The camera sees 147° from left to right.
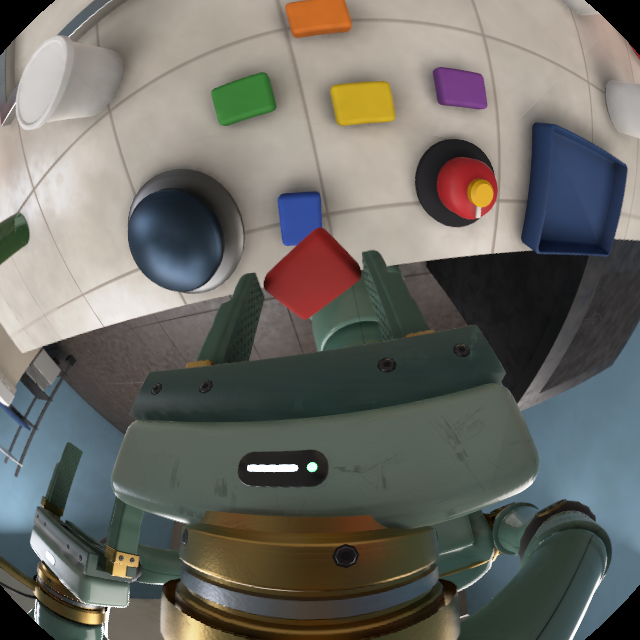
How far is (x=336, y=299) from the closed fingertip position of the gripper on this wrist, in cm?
70.6

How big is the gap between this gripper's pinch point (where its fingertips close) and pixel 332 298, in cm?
2.0

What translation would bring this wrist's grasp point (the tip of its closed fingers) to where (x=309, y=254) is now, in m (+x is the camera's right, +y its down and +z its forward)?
(0.000, -0.009, -0.015)

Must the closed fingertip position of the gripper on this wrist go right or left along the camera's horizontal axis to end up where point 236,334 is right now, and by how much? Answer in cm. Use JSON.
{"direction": "left", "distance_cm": 3.1}

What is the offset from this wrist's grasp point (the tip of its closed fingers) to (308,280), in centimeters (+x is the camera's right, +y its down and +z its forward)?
(-0.1, 0.4, -0.4)

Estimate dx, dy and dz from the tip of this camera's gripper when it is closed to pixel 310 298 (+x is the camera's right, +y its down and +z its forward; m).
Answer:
(0.000, 0.014, 0.004)

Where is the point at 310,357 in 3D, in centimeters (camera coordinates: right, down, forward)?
(-0.3, 1.0, 6.7)

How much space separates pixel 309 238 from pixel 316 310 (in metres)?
0.048

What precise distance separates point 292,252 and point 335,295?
0.037 m

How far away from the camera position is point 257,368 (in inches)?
2.66

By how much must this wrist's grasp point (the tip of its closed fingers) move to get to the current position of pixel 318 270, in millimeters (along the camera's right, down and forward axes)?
(5, -1, -8)

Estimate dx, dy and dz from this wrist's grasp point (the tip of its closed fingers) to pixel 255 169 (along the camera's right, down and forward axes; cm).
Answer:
(-5.5, -11.5, 5.1)

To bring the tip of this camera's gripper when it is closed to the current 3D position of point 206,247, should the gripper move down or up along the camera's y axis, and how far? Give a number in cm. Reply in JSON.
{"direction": "up", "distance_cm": 4.2}

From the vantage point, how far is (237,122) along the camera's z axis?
0.558ft

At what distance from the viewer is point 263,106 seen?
5.93 inches

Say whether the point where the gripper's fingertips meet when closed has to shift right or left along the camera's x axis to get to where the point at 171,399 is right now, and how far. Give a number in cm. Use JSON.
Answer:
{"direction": "left", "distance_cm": 3.9}

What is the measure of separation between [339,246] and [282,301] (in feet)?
0.161

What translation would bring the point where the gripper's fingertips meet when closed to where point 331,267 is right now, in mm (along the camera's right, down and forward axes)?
(12, -3, -9)

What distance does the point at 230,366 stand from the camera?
0.230 feet

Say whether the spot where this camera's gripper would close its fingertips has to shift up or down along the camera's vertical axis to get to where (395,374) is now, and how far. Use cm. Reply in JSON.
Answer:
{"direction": "down", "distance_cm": 4.0}
